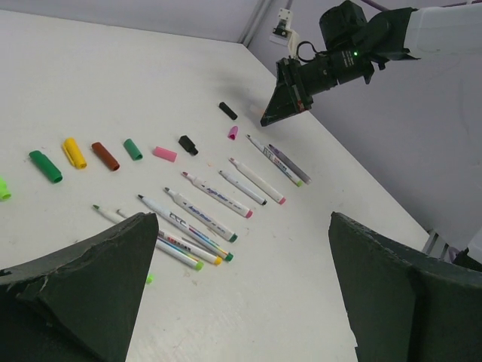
Is the pink cap seen at x=161, y=152 found on the right side of the jaws from the camera's view?
no
Does aligning the hand with the white pen seen at x=261, y=147 involve moving right?
yes
What's the depth of the pink cap seen at x=161, y=152 in this frame, in centimetres?
41.0
What is the remaining forward travel for the fingers to reach the white pen seen at x=261, y=147, in centimetres?
31.8
